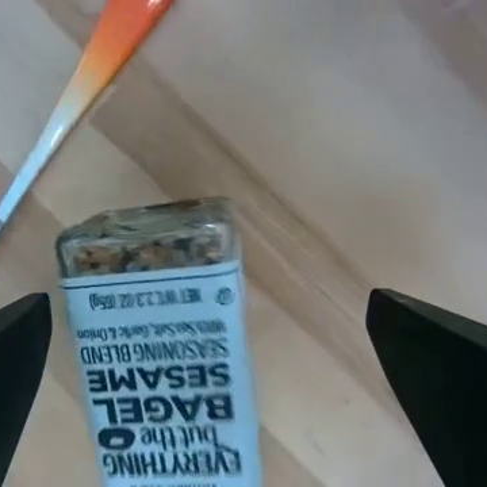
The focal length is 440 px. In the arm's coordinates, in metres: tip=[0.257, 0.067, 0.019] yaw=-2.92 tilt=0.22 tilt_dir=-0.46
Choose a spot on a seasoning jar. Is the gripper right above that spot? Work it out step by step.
Seasoning jar: pixel (149, 259)
Spot straight below the gripper: (221, 315)
Error right in the image: about -0.016 m
Error up in the image: about 0.017 m
Image right, in the arm's axes = (cos(yaw), sin(yaw)) = (cos(-2.92), sin(-2.92)) = (-0.976, -0.220)
Image up, in the arm's axes = (-sin(yaw), cos(yaw)) = (0.220, -0.976)
Move = error right * image right + error up * image up = -0.016 * (-0.976, -0.220) + 0.017 * (0.220, -0.976) = (0.019, -0.013) m
New position = tip + move = (0.257, 0.067) + (0.019, -0.013) = (0.276, 0.054) m
Distance to move = sqrt(0.019^2 + (-0.013)^2) = 0.023 m
Lined up (within 0.02 m)? 0.023 >= 0.02, so no
